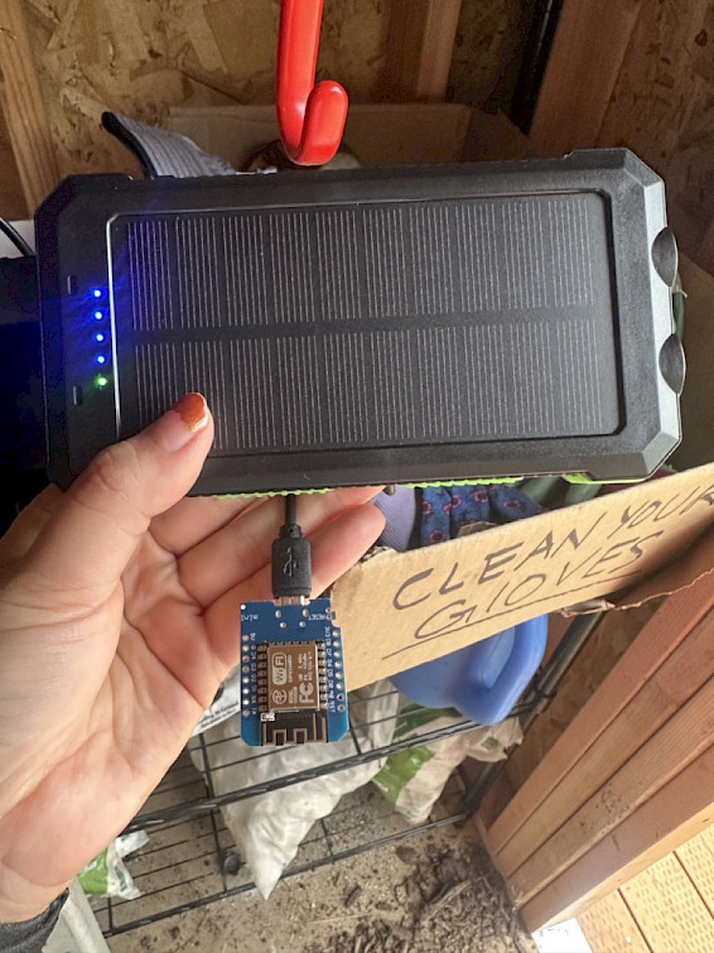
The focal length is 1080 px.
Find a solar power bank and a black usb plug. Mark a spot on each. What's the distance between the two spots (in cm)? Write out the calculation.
Solar power bank: at (370, 322), depth ~ 24.4 cm
Black usb plug: at (292, 559), depth ~ 25.7 cm
Offset across the image ~ 5.8 cm
Depth offset = 25.7 - 24.4 = 1.3 cm
Total distance = sqrt(offset across the image**2 + depth offset**2) = sqrt(5.8**2 + 1.3**2) = 5.9 cm
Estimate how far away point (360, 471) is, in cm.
24.6
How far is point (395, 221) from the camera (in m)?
0.24
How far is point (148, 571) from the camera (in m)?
0.30
